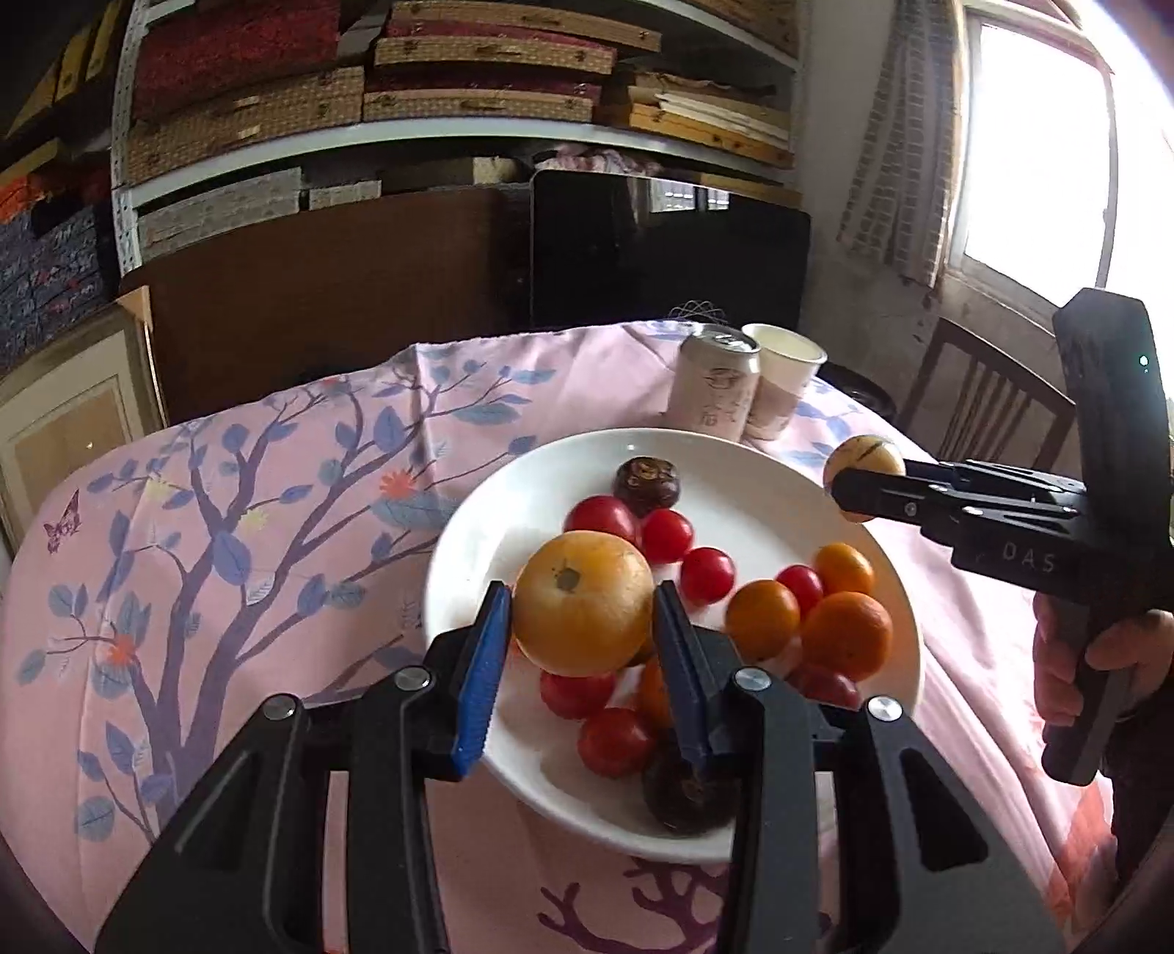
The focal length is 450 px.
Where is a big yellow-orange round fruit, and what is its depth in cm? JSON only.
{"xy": [584, 617], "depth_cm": 10.9}
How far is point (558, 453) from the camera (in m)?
0.277
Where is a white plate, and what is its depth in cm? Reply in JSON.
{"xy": [500, 529], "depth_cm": 23.5}
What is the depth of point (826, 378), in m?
1.259
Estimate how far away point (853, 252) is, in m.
1.131
